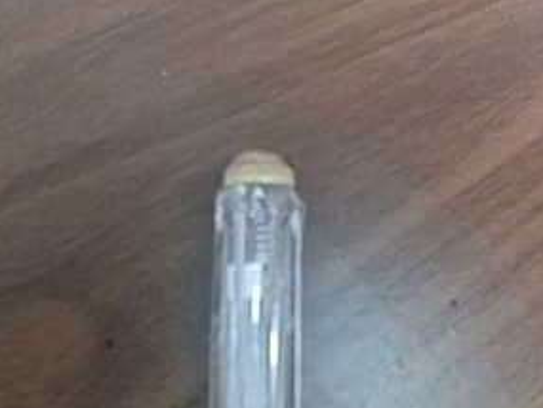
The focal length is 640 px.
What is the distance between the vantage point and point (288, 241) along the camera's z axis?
4.26 inches

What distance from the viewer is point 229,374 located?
0.098 m

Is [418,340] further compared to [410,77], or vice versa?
[410,77]

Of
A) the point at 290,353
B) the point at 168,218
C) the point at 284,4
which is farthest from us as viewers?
the point at 284,4

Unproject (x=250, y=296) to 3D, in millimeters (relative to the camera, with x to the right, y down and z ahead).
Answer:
(-3, 15, 102)

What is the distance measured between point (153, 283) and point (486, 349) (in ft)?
0.202

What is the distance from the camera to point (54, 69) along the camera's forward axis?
14.1 cm

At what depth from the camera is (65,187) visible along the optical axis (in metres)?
0.126

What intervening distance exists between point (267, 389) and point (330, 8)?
0.090m

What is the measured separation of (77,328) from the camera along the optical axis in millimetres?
112

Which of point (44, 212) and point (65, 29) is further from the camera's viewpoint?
point (65, 29)

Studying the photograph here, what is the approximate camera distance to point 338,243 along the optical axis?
118 mm

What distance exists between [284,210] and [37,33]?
8.3cm

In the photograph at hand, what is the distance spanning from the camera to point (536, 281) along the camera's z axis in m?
0.113

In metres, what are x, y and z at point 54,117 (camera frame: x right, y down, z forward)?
(-0.047, -0.020, 0.135)

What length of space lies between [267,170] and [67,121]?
0.050 meters

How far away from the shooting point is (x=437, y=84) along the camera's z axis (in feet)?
0.440

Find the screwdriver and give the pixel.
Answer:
(252,365)
